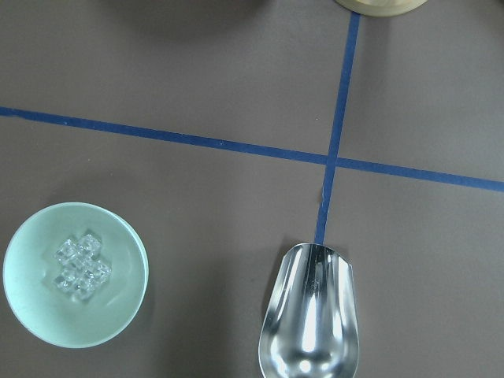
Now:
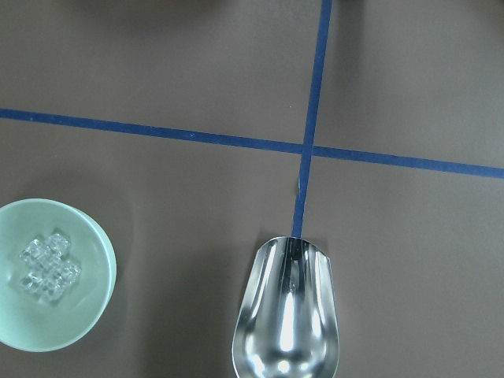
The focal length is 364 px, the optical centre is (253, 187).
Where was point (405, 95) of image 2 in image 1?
[426, 112]
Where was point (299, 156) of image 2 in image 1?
[324, 166]
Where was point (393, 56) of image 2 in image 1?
[416, 74]
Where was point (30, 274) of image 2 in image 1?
[63, 273]
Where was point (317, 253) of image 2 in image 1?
[340, 260]
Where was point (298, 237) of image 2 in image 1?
[321, 244]
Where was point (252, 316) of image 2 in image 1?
[277, 319]
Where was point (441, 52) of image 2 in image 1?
[461, 71]
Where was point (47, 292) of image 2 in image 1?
[79, 291]
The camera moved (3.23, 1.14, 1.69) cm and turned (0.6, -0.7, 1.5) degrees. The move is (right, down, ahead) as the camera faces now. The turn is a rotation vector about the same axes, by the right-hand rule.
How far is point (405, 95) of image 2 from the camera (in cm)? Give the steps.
Match in image 1: (426, 112)
Lens distortion: small
Corrected for the turn = (426, 112) rotated by (-0.6, 0.7, -1.5) degrees = (429, 111)
Shift in x = 429 - 405 = 24 px
Pixels from centre = 429 - 253 = 176 px
Depth = (focal length × move right - pixels from centre × move ahead) / shift = (364 × 3.23 - 176 × 1.69) / 24 = (1175.72 - 297.44) / 24 = 878.28 / 24 = 36.6 cm
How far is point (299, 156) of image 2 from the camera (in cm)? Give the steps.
Match in image 1: (324, 166)
Lens distortion: small
Corrected for the turn = (324, 166) rotated by (-0.6, 0.7, -1.5) degrees = (328, 168)
Shift in x = 328 - 299 = 29 px
Pixels from centre = 328 - 253 = 75 px
Depth = (focal length × move right - pixels from centre × move ahead) / shift = (364 × 3.23 - 75 × 1.69) / 29 = (1175.72 - 126.75) / 29 = 1048.97 / 29 = 36.2 cm
